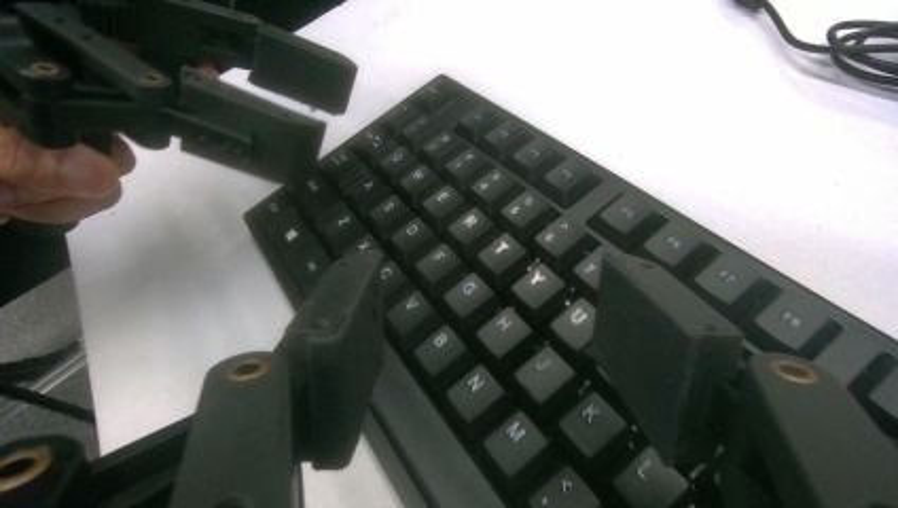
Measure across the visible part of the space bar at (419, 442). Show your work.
True size: about 1.6 cm
Endpoints: (400, 457), (445, 425)
Size in pixels = sqrt((445 - 400)^2 + (457 - 425)^2) = 55 px
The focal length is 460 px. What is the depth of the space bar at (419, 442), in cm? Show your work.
Depth = focal length * true size / size in pixels = 460 * 1.6 / 55 = 13.4 cm
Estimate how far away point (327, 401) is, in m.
0.069
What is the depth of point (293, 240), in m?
0.201
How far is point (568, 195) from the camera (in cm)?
17.2
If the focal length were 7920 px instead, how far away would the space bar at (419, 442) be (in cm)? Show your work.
Depth = focal length * true size / size in pixels = 7920 * 1.6 / 55 = 230.4 cm
